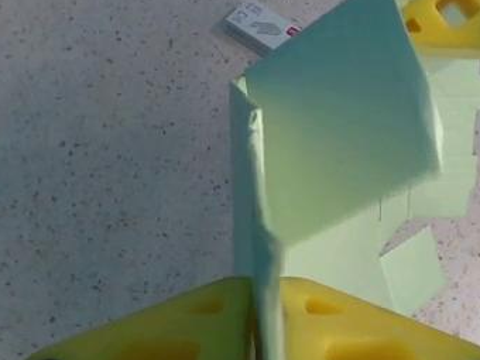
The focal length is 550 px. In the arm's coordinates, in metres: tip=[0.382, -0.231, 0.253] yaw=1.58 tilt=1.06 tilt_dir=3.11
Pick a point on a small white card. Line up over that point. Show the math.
Small white card: pixel (261, 26)
Where the gripper would land: (264, 305)
Gap right in the picture ≈ 0.013 m
Gap up in the picture ≈ 0.251 m
Picture right, in the arm's axes = (cos(yaw), sin(yaw)) = (cos(1.58), sin(1.58)) = (-0.009, 1.000)
Picture up, in the arm's axes = (-sin(yaw), cos(yaw)) = (-1.000, -0.009)
Move = gap right · picture right + gap up · picture up = 0.013 · (-0.009, 1.000) + 0.251 · (-1.000, -0.009) = (-0.251, 0.011) m
Goal = tip + move = (0.382, -0.231) + (-0.251, 0.011) = (0.131, -0.220) m
Distance to move = √((-0.251)² + 0.011²) = 0.251 m
Lined up before moving (within 0.02 m)? 0.251 ≥ 0.02, so no
